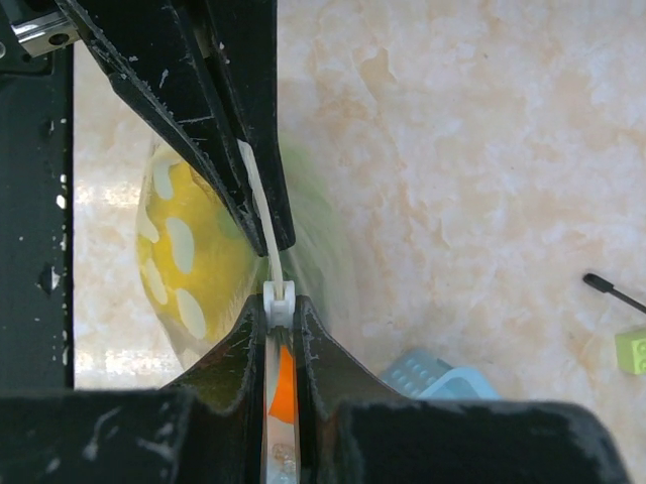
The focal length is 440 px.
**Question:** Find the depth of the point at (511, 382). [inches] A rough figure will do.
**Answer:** 16 in.

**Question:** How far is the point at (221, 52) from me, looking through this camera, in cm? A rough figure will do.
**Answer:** 10 cm.

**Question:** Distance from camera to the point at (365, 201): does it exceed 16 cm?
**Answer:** Yep.

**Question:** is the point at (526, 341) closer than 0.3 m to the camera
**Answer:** Nope.

